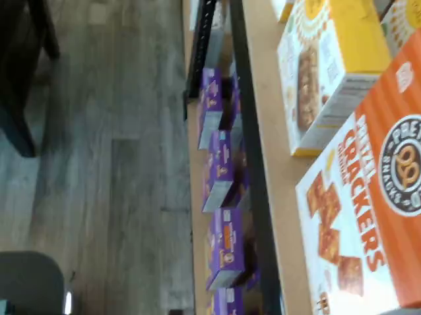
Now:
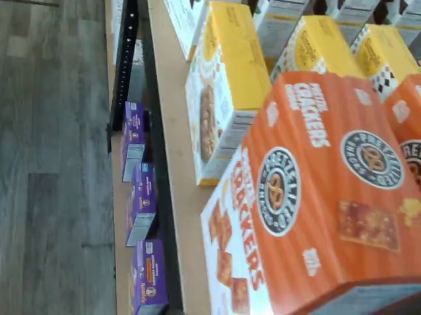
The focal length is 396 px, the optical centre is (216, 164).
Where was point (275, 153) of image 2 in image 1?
[408, 121]
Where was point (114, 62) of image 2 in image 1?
[192, 26]
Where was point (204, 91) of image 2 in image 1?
[304, 53]
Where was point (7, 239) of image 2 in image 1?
[94, 200]
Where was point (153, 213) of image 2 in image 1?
[230, 182]
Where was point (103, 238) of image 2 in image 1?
[180, 203]
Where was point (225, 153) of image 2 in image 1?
[328, 121]
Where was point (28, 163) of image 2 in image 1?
[110, 129]
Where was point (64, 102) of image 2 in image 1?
[143, 70]
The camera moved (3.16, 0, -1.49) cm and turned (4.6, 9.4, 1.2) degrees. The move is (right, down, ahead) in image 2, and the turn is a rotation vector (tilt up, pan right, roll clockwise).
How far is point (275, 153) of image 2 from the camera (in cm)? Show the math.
Same point in image 1: (408, 121)
Lens distortion: small
Without the rotation = (408, 121) rotated by (-4.6, -9.4, -1.2) degrees = (332, 152)
Disparity in x = 332 − 275 = 57 px
Pixels from centre = 332 − 216 = 116 px
Depth = (focal length × move right − pixels from centre × move ahead) / disparity = (396 × 3.16 − 116 × (-1.49)) / 57 = (1251.36 − (-172.84)) / 57 = 1424.2 / 57 = 25.0 cm
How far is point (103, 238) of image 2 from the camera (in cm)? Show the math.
Same point in image 1: (180, 203)
Lens distortion: small
Without the rotation = (180, 203) rotated by (-4.6, -9.4, -1.2) degrees = (113, 239)
Disparity in x = 113 − 103 = 10 px
Pixels from centre = 113 − 216 = -103 px
Depth = (focal length × move right − pixels from centre × move ahead) / disparity = (396 × 3.16 − (-103) × (-1.49)) / 10 = (1251.36 − 153.47) / 10 = 1097.89 / 10 = 109.8 cm
